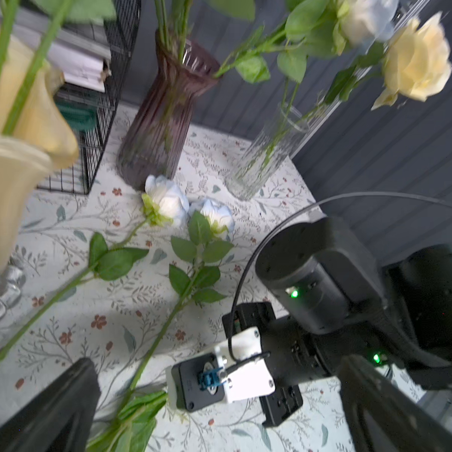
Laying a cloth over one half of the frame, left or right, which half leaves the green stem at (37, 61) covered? left
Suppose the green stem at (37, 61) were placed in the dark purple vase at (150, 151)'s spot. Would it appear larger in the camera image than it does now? no
